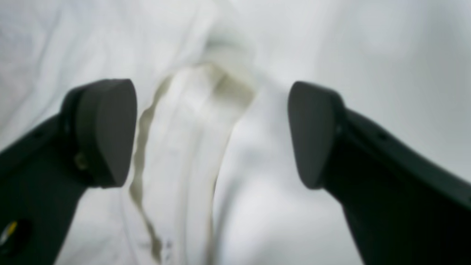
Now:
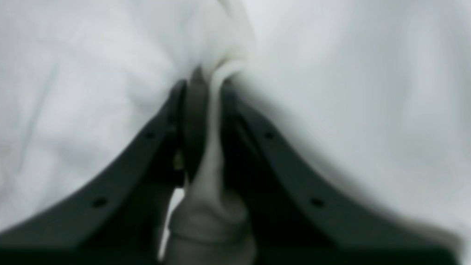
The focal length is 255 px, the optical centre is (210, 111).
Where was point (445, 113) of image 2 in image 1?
[254, 31]
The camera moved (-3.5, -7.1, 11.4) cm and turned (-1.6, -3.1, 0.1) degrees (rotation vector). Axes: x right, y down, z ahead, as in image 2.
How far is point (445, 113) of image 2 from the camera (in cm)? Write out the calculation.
Same point in image 1: (254, 31)
Lens distortion: small
Corrected for the turn = (254, 31) rotated by (1.6, 3.1, -0.1) degrees = (269, 22)
Parallax in x = 269 - 445 = -176 px
Pixels from centre = 269 - 210 = 59 px
Depth = (focal length · move right - pixels from centre · move ahead) / parallax = (255 · (-3.5) - 59 · 11.4) / (-176) = (-892.5 - 672.6) / (-176) = -1565.1 / (-176) = 8.9 cm
